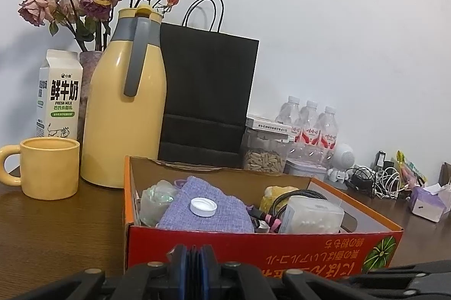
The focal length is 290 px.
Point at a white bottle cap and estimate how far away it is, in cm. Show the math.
Location: (203, 207)
Edge pixels: (190, 204), (215, 210)
Apparent span = sqrt((215 - 190)**2 + (210 - 204)**2) = 26 px
True span ~ 2.9 cm
Distance from the camera = focal length * true span / apparent span = 290 * 2.9 / 26 = 32.3 cm
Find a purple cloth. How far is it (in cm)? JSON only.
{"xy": [230, 217], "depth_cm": 31.5}
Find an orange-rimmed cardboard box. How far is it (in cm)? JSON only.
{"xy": [366, 243], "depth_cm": 26.6}
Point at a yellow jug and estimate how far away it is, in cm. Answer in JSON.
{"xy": [126, 100], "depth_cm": 42.8}
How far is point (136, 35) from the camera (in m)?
0.372
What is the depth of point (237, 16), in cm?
65.1
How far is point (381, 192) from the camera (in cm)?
77.7
